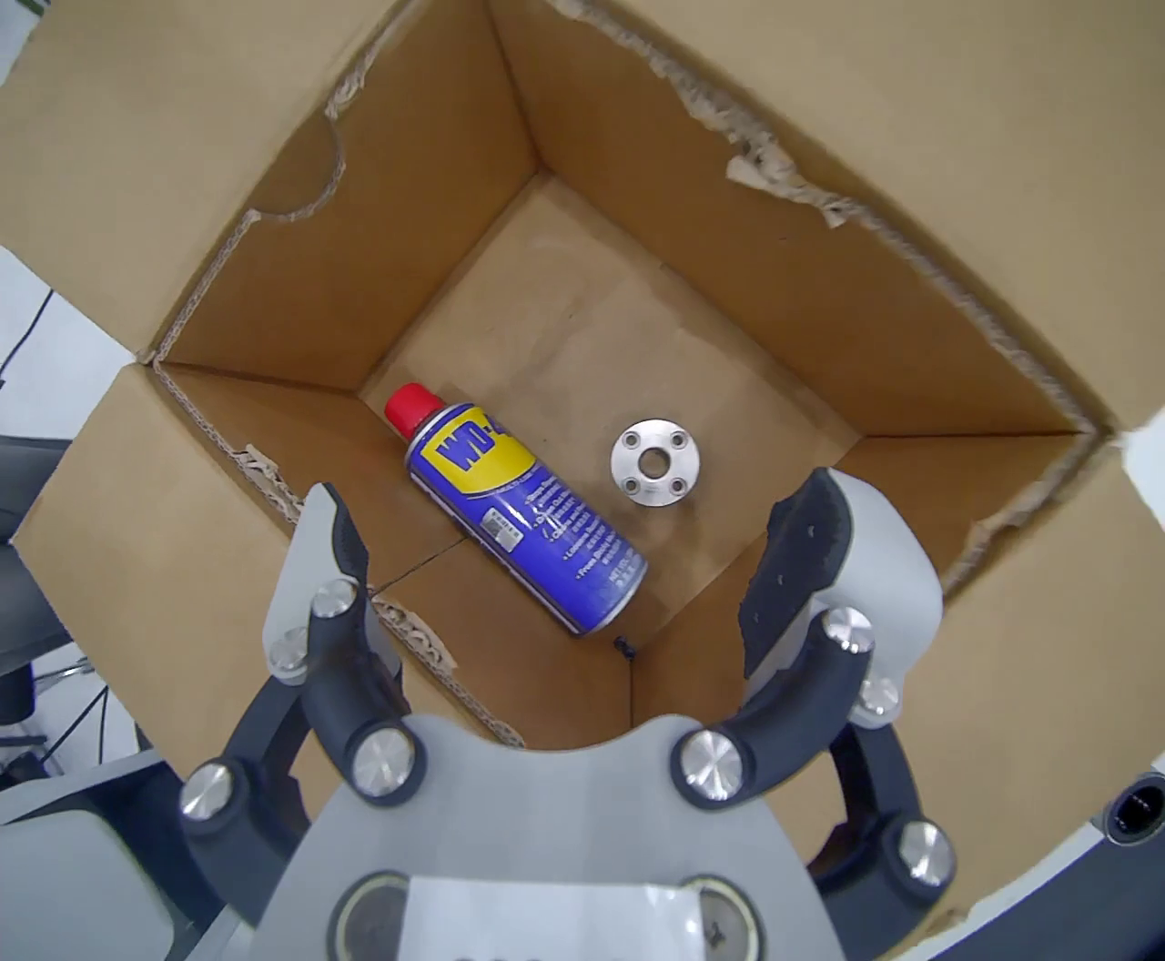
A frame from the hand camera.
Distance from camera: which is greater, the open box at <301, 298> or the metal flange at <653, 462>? the metal flange
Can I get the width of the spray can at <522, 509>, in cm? 6.0 centimetres
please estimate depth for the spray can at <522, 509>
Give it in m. 0.256 metres
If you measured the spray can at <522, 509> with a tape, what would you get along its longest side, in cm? 20.0 centimetres
